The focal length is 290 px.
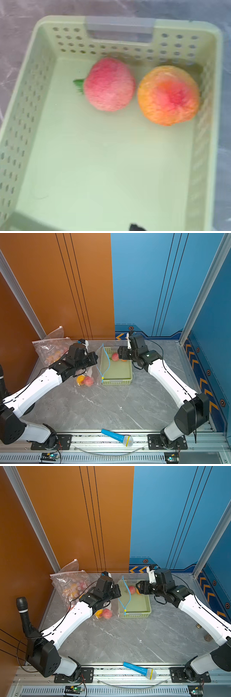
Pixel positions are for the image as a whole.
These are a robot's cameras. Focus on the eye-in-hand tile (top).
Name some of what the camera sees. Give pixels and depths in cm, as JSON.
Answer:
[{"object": "green perforated basket", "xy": [11, 131], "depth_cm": 33.0}]

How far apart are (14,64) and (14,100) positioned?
133mm

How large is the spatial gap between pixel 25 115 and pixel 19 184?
0.084m

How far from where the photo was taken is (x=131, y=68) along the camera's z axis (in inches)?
16.41

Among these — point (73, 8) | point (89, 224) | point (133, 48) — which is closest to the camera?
point (89, 224)

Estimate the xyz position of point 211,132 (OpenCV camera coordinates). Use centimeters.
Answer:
(8.0, 1.2, 30.3)

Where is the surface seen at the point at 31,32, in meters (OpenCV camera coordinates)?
(-0.138, -0.130, 0.456)

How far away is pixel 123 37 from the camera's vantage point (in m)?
0.371

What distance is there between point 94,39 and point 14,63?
14.6 cm

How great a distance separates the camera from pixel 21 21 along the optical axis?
465mm

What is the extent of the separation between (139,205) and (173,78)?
0.455 ft

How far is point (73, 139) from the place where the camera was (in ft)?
1.280

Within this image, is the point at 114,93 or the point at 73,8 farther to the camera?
the point at 73,8

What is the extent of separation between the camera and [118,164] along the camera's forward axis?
378 mm

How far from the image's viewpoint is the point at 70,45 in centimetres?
39.7

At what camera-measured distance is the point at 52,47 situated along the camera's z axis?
1.315 feet

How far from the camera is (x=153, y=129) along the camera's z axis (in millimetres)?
390

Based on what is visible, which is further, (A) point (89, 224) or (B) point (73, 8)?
(B) point (73, 8)
